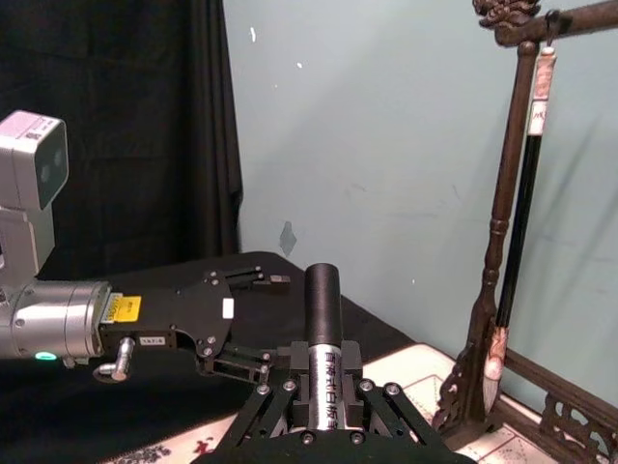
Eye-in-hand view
Prompt: Guess how far the spot at (107, 51) is from the lens.
Response: 73.3 cm.

Prompt: Give the depth of the silver barrel at (324, 386) relative to the camera.
Response: 14.8 cm.

Prompt: Camera distance of the spot at (475, 107)?
Response: 39.9 cm.

Prompt: Which of these is closer to the viewer: the spot at (561, 314) or the spot at (268, 262)?
Response: The spot at (561, 314).

